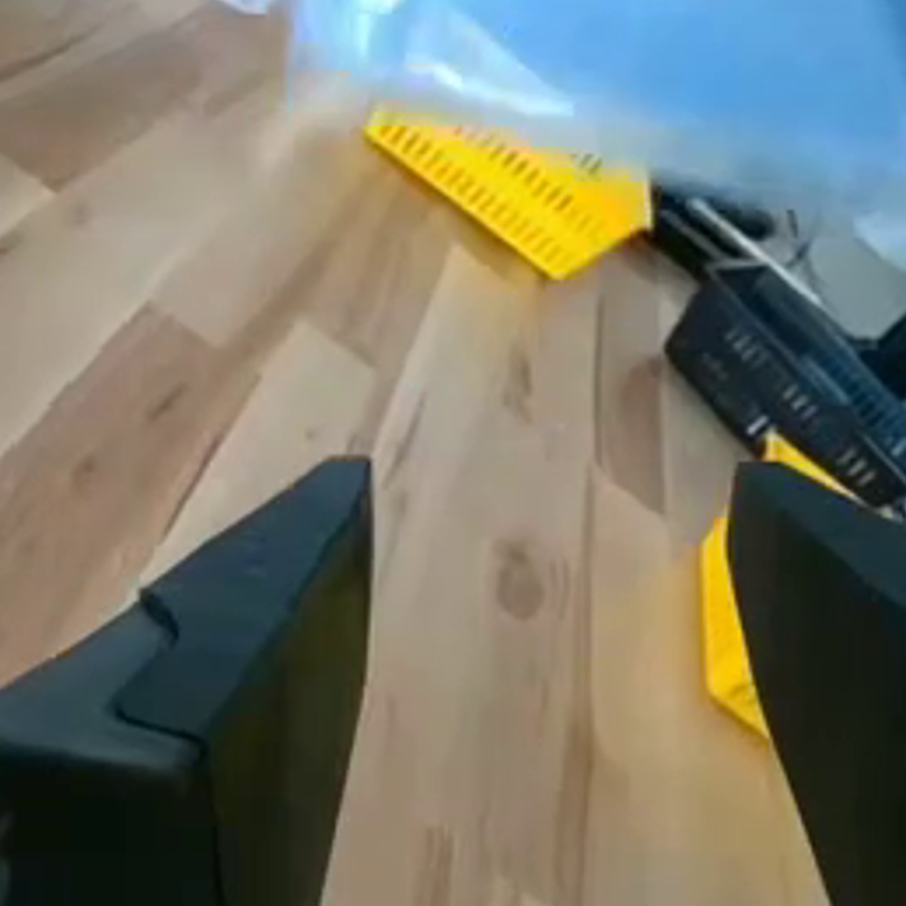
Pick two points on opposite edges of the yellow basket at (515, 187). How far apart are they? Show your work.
Real span ≈ 12.1 cm
Edge pixels: (407, 174), (636, 237)
Span in pixels = √((636 − 407)² + (237 − 174)²) = 238 px
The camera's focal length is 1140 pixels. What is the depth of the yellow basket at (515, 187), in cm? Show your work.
Distance from the camera = focal length × real span ÷ span in pixels = 1140 × 12.1 ÷ 238 = 58.0 cm
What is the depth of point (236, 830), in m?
0.06
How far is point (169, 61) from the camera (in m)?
0.49
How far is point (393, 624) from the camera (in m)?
0.33
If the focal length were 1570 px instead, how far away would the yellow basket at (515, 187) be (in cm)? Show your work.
Distance from the camera = focal length × real span ÷ span in pixels = 1570 × 12.1 ÷ 238 = 79.8 cm
